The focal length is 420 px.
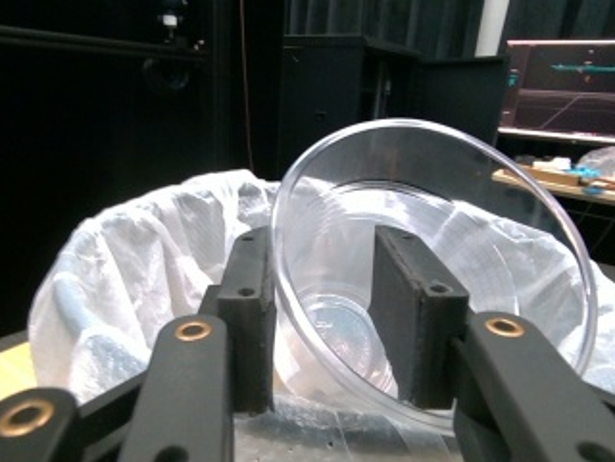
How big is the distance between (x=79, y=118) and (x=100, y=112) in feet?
0.208

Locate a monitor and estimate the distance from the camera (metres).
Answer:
(602, 87), 1.438 metres

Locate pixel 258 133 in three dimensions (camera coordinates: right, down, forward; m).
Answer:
(-0.184, -0.361, 1.547)

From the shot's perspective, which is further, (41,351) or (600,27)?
(600,27)

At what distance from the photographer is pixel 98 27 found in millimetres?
1102

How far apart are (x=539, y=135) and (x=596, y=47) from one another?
31.8 centimetres

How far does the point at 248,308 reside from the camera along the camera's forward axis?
0.073m

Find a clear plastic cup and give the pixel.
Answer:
(508, 239)

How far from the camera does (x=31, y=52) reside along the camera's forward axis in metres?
0.994

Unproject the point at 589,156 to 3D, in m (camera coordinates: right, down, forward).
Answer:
(0.871, -0.230, 1.321)

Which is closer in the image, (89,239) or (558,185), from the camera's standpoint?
(89,239)

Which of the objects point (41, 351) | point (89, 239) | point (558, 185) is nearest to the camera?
point (41, 351)

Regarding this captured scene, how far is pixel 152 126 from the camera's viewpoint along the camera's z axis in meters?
1.304

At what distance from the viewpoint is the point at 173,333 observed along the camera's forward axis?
2.61 inches

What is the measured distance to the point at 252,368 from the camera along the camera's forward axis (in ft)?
0.245

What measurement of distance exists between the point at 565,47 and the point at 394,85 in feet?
2.114

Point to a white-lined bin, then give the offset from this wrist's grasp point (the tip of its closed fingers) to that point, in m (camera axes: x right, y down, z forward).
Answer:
(123, 260), offset (-0.097, 0.009, 0.095)

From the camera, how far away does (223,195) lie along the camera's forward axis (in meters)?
0.277

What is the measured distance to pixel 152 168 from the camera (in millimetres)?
1344

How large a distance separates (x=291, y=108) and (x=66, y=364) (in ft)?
5.139
